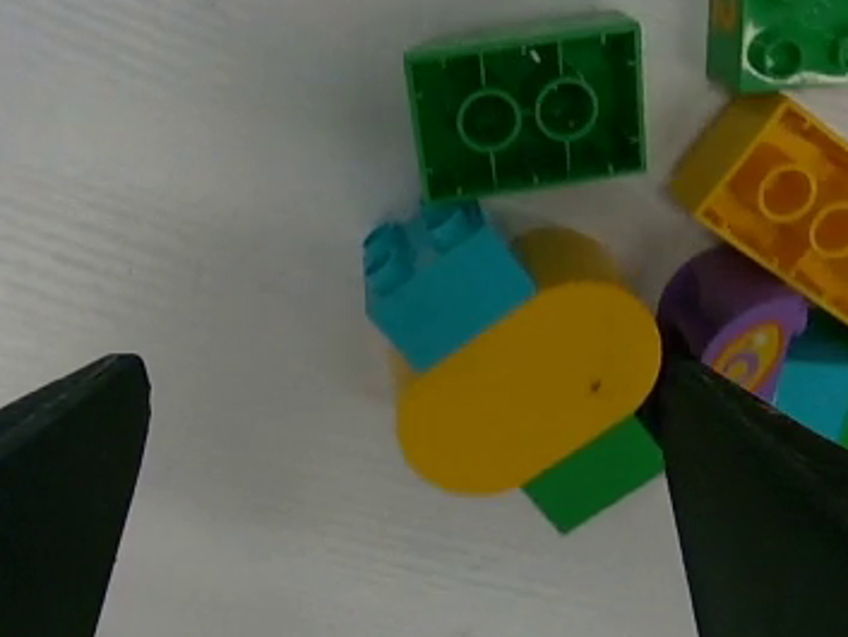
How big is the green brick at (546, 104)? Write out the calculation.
Actual span ≈ 4.6 cm
Endpoints: (415, 123), (641, 91)
Span in the image = √((641 - 415)² + (123 - 91)²) = 228 px
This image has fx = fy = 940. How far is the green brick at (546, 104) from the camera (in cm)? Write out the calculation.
Distance from the camera = focal length · actual span / span in the image = 940 · 4.6 / 228 = 19.0 cm
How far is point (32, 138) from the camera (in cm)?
20.4
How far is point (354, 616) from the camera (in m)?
0.27
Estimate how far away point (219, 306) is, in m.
0.22
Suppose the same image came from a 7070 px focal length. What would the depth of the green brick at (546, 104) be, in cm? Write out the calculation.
Distance from the camera = focal length · actual span / span in the image = 7070 · 4.6 / 228 = 142.6 cm
